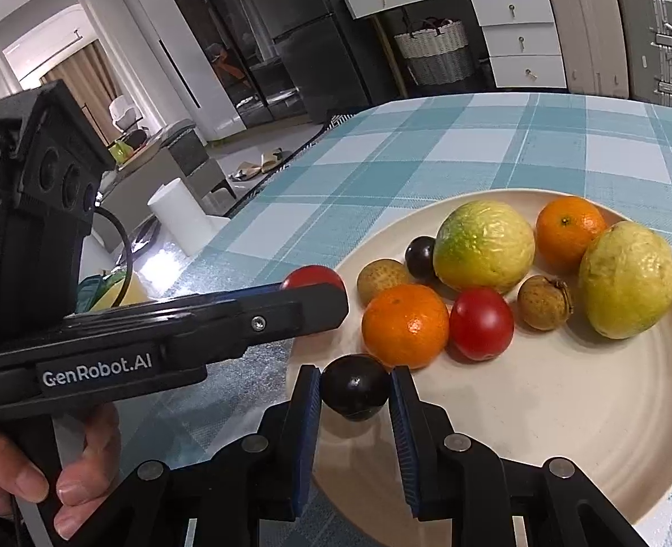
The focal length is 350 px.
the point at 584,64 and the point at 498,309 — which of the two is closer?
the point at 498,309

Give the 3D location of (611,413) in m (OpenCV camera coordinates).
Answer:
(0.111, 0.055, 0.099)

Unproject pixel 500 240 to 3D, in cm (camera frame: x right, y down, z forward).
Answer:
(7.2, -1.5, 14.0)

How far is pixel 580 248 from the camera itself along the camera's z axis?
135 mm

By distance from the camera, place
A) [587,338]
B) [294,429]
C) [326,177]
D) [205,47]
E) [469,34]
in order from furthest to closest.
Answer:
[205,47]
[469,34]
[326,177]
[587,338]
[294,429]

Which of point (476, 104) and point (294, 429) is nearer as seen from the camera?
point (294, 429)

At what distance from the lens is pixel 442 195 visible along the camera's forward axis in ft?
0.839

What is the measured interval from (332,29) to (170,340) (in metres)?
1.948

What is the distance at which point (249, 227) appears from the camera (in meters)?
0.350

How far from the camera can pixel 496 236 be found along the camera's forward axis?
0.140 metres

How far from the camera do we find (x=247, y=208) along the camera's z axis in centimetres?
39.0

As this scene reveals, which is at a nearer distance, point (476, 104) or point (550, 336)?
point (550, 336)

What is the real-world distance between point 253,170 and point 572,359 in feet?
6.263

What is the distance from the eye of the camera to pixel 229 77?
239.5cm

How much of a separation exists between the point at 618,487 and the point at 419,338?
10.4 centimetres

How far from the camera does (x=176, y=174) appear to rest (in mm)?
1106

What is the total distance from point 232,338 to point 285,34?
2.162m

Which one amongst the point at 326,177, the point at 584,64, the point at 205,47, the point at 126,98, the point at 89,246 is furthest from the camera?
the point at 126,98

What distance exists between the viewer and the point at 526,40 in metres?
1.060

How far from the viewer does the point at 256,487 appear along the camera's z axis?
6.6 cm

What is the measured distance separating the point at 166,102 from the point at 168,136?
6.242 feet

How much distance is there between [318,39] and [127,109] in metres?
2.803

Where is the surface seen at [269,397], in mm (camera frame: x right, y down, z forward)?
(-38, 69, 185)
